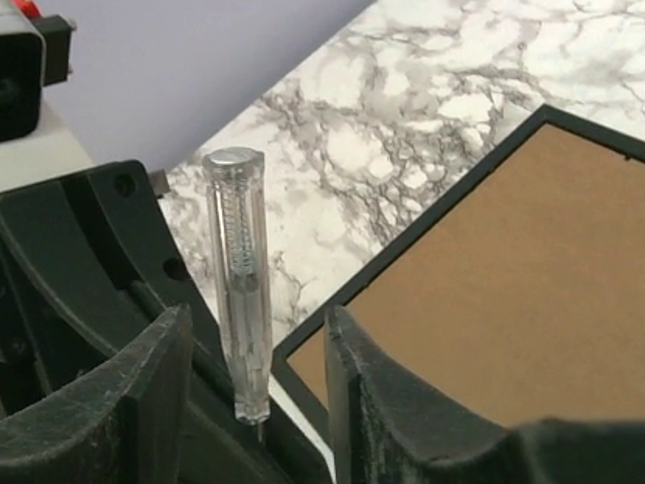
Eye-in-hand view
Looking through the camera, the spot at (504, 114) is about 58.7 centimetres away.
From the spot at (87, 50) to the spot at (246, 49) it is 20.7 centimetres.
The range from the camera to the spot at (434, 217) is 53.5 centimetres.
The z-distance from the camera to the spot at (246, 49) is 79.9 centimetres.
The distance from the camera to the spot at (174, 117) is 78.6 centimetres.
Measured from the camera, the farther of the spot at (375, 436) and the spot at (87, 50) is the spot at (87, 50).
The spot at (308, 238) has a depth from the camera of 59.3 centimetres.
